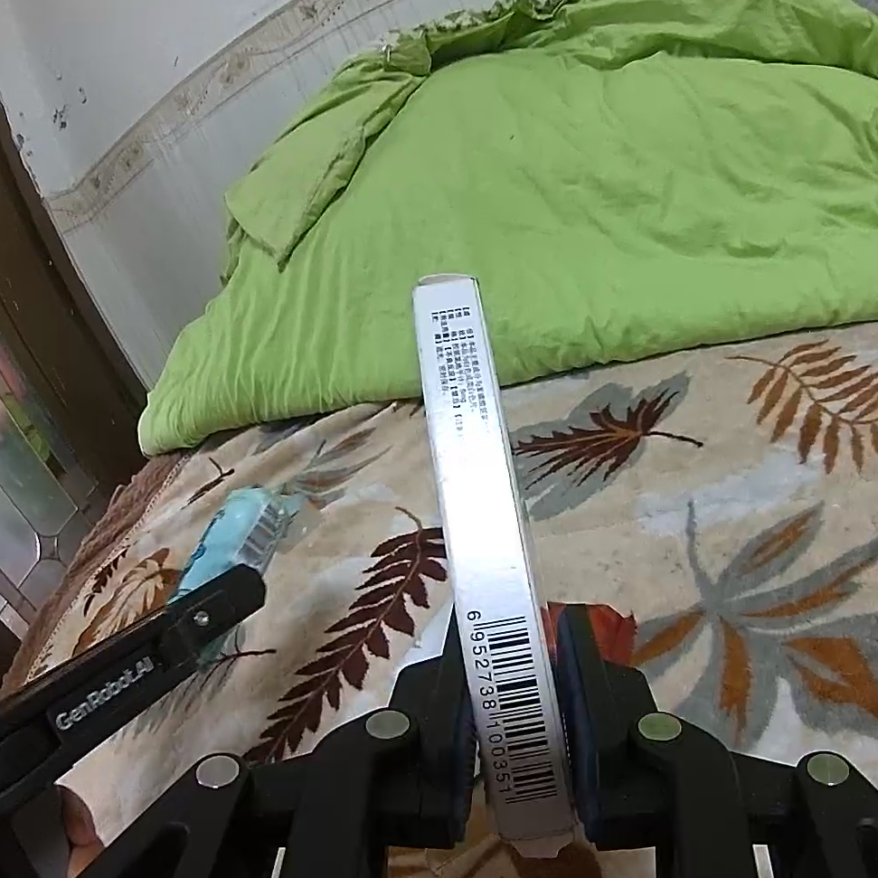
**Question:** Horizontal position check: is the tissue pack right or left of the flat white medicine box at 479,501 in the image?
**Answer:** Left.

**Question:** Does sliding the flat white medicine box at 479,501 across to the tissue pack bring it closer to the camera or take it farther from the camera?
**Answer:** Farther.

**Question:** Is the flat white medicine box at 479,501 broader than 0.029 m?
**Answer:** No.

